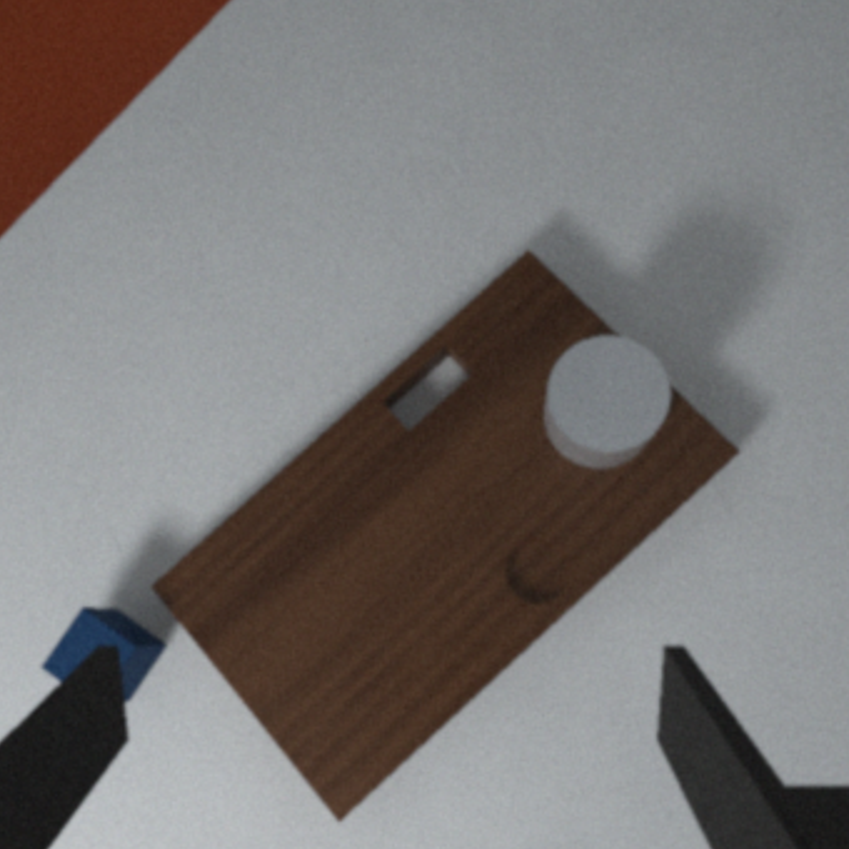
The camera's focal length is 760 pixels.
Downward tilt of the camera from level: 73 degrees
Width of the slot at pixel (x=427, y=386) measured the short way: 2 cm
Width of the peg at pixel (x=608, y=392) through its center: 5 cm
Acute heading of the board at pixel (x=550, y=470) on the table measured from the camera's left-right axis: 42 degrees
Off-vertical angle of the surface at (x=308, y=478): 90 degrees
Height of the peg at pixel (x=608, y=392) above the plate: 3 cm
